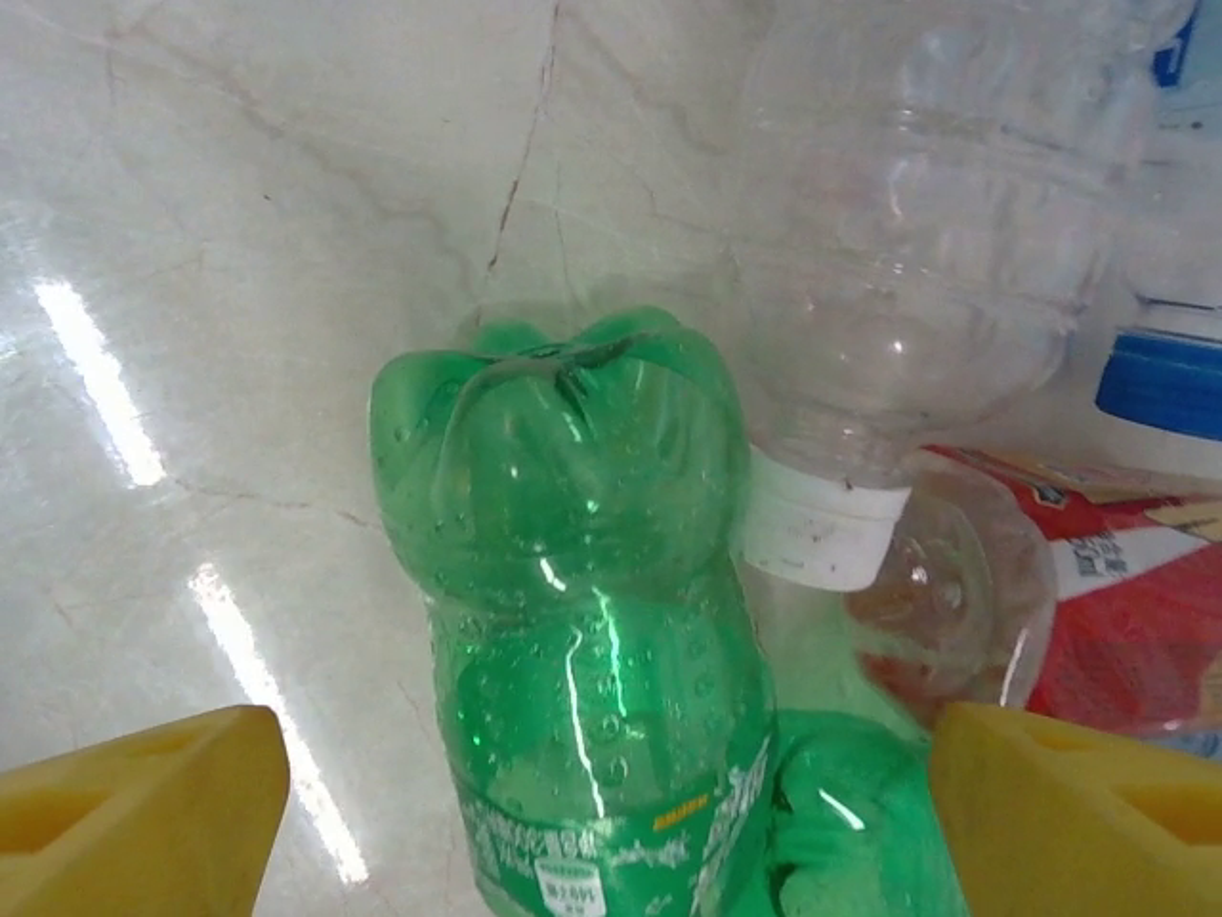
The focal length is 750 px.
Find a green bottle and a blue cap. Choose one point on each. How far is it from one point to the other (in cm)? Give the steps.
Green bottle: pixel (562, 482), depth ≈ 10.2 cm
Blue cap: pixel (1159, 383), depth ≈ 15.3 cm
Gap in the image plane ≈ 12.2 cm
Depth gap = 15.3 − 10.2 = 5.1 cm
Distance = √(gap in the image plane² + depth gap²) = √(12.2² + 5.1²) = 13.2 cm
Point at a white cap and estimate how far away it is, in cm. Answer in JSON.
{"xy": [816, 533], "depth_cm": 13.1}
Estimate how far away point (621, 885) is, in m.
0.118
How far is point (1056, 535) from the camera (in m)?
0.132
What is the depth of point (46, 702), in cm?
15.0
